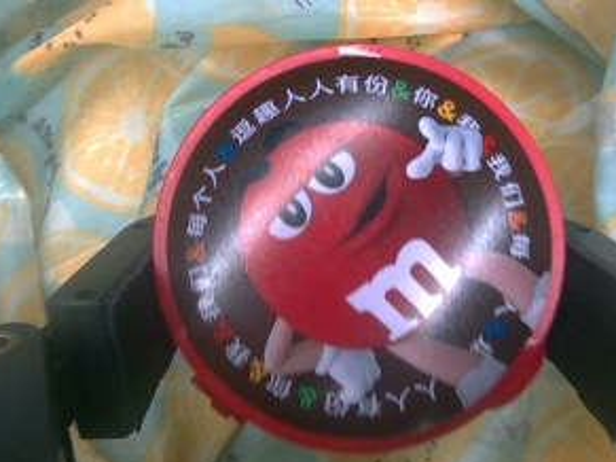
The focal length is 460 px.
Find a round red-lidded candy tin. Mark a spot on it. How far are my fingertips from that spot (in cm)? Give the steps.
Where the fingertips would meet: pixel (365, 262), depth: about 11.2 cm
Round red-lidded candy tin: pixel (358, 240), depth: about 6.4 cm
Ahead = object depth - fingertip depth = 6.4 - 11.2 = -4.8 cm
Right of the fingertips: about -0.5 cm
Down from the fingertips: about -0.4 cm
Total distance = sqrt(ahead^2 + right^2 + down^2) = sqrt((-4.8)^2 + (-0.5)^2 + (-0.4)^2) = 4.8 cm
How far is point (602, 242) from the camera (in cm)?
8.2
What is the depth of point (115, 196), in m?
0.14
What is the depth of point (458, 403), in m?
0.06
